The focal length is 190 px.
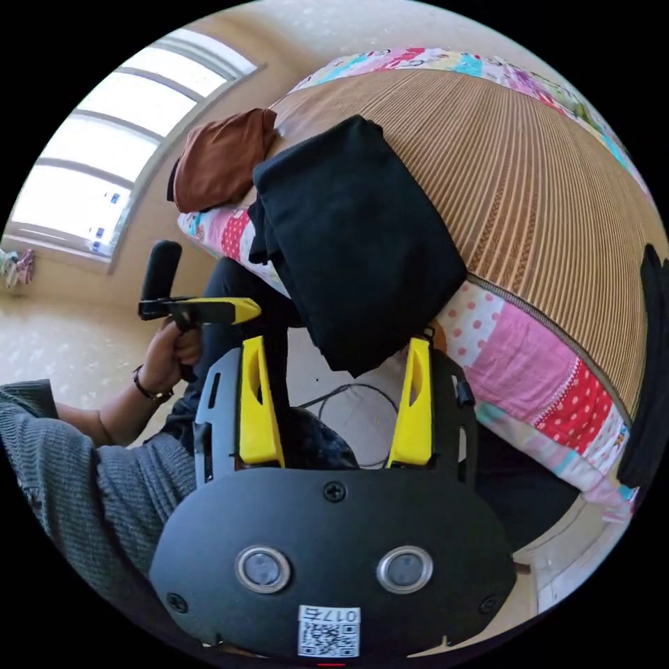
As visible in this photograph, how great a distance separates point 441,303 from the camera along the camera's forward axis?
15.1cm
